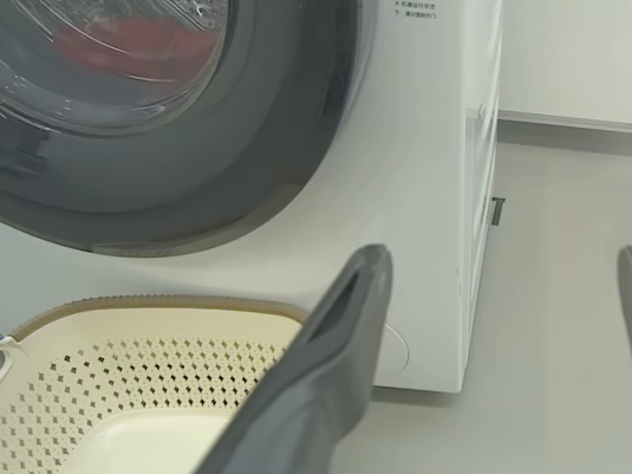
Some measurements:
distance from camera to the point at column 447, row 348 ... 54.3 cm
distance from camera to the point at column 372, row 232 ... 48.3 cm
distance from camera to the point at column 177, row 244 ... 48.5 cm
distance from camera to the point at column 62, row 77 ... 54.8 cm
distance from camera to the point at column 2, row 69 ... 53.0 cm
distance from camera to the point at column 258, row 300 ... 57.2 cm
